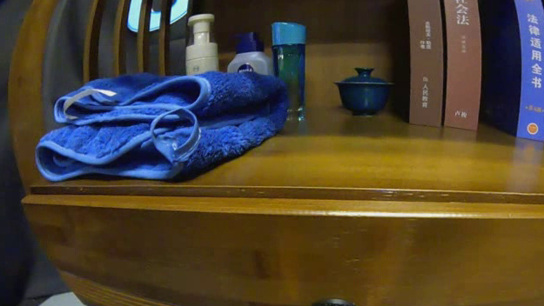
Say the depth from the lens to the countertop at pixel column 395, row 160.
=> About 0.148 meters
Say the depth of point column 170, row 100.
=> About 0.175 meters
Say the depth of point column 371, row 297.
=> About 0.108 meters
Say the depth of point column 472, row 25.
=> About 0.222 meters
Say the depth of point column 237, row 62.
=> About 0.365 meters
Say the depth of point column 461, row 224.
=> About 0.088 meters
